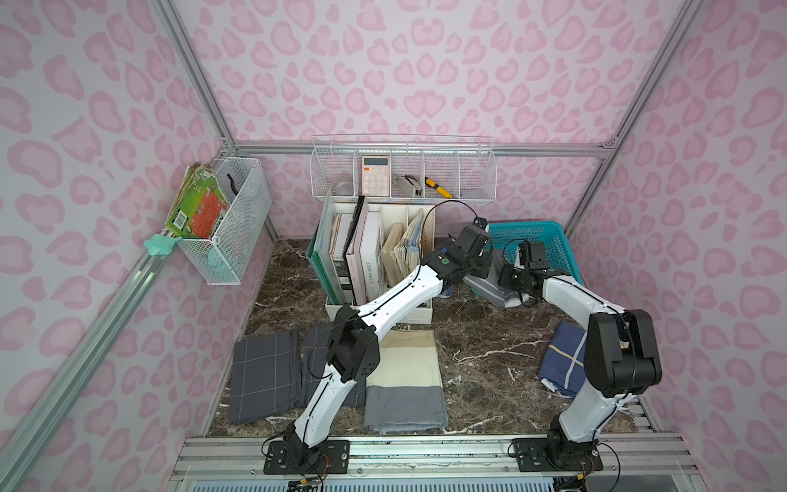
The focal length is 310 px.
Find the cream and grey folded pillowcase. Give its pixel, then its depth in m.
(408, 396), 0.830 m
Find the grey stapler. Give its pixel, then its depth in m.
(407, 182), 1.009 m
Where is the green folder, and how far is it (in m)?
(318, 256), 0.772 m
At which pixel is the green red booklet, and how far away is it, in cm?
(201, 203), 74.8 cm
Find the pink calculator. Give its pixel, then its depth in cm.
(376, 181), 96.6 cm
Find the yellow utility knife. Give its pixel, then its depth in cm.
(441, 190), 99.6 cm
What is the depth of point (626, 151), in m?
0.94
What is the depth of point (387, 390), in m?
0.84
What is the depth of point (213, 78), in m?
0.83
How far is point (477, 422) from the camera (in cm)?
80.3
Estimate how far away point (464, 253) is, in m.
0.66
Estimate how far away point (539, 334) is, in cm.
96.2
